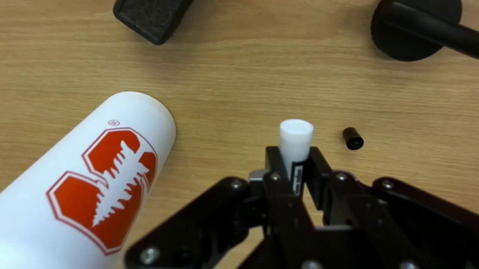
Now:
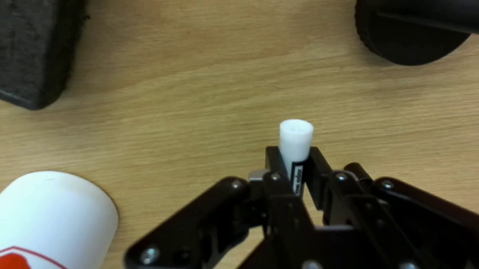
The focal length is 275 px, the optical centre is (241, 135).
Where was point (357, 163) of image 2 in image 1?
[354, 129]
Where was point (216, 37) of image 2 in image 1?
[278, 19]
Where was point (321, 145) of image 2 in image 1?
[331, 110]
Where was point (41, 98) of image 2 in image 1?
[163, 37]
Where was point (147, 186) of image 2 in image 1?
[202, 117]
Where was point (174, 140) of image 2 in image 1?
[231, 86]
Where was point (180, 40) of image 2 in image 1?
[254, 16]
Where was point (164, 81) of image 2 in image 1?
[235, 43]
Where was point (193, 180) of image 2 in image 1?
[235, 119]
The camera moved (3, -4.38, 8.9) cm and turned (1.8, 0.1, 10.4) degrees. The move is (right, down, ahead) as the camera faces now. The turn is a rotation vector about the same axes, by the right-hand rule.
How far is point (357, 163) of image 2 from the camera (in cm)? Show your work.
Match in image 1: (354, 129)
Lens distortion: small
With the camera's turn undone = (354, 129) rotated by (-1.8, -0.1, -10.4) degrees = (351, 117)
Shift in y = 117 − 163 = -46 px
Pixels from centre = 117 − 135 = -18 px
Depth = (focal length × move down − pixels from centre × move ahead) / shift = (275 × (-4.38) − (-18) × 8.9) / (-46) = (-1204.5 − (-160.2)) / (-46) = -1044.3 / (-46) = 22.7 cm
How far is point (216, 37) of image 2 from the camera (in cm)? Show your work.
Match in image 1: (278, 19)
Lens distortion: small
With the camera's turn undone = (278, 19) rotated by (-1.8, -0.1, -10.4) degrees = (257, 24)
Shift in x = 257 − 216 = 41 px
Pixels from centre = 257 − 241 = 16 px
Depth = (focal length × move right − pixels from centre × move ahead) / shift = (275 × 3 − 16 × 8.9) / 41 = (825 − 142.4) / 41 = 682.6 / 41 = 16.6 cm
